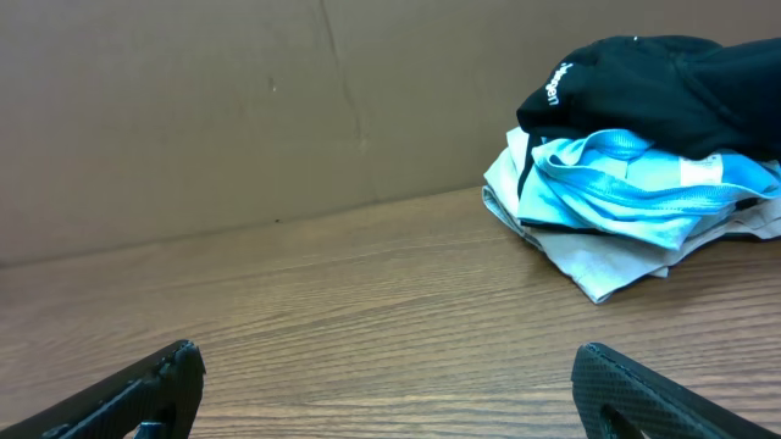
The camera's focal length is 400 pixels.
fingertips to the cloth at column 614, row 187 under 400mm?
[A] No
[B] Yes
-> B
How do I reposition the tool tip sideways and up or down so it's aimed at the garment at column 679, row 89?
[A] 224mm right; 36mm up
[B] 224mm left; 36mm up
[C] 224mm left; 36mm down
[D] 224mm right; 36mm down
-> A
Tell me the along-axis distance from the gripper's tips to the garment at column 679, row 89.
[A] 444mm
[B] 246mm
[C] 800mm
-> B
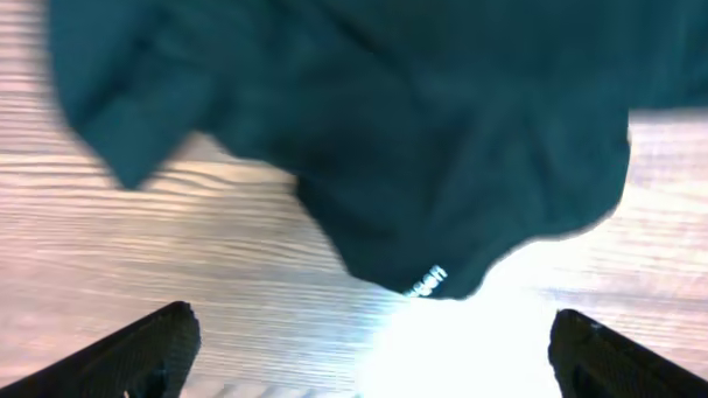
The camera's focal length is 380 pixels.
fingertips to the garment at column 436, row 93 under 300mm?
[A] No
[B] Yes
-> B
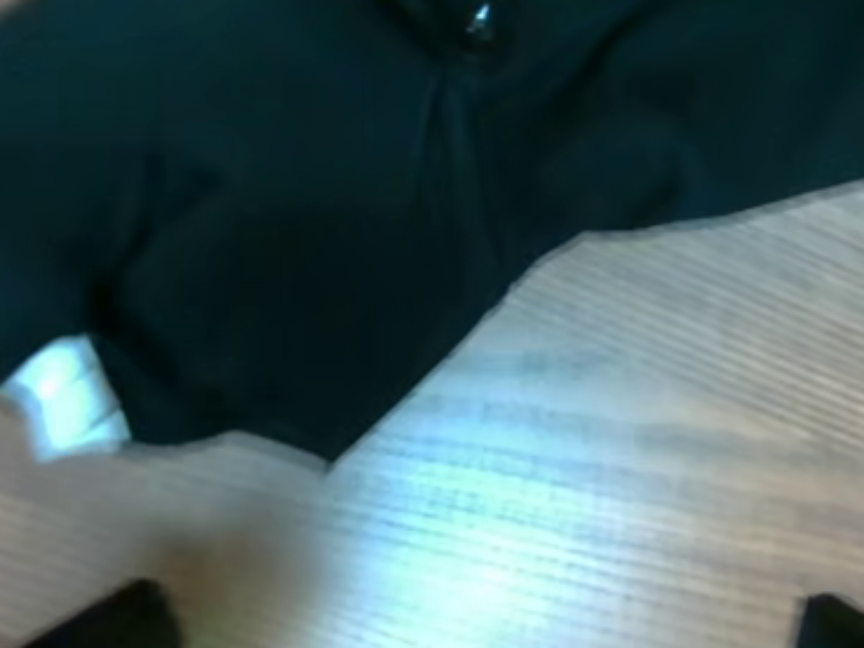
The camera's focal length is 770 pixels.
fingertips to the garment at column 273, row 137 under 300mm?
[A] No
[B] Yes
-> B
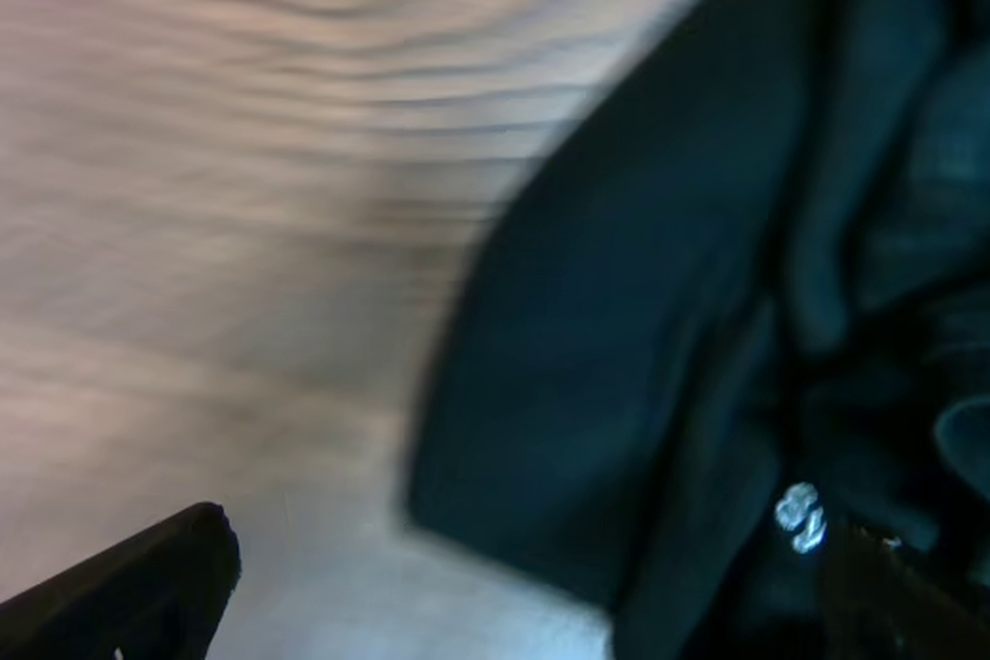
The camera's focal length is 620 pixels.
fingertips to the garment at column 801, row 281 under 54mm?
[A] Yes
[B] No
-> B
